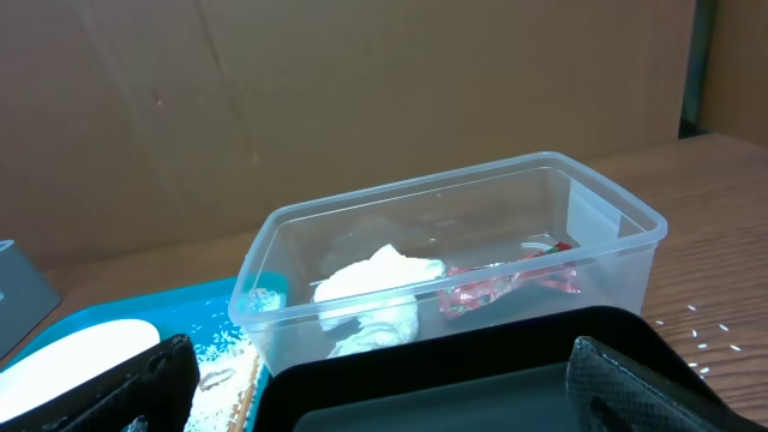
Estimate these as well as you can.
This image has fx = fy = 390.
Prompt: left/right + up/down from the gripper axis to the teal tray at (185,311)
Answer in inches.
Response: Left by 9.1 in and down by 8.7 in.

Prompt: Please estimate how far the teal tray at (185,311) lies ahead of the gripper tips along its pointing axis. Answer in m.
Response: 0.293 m.

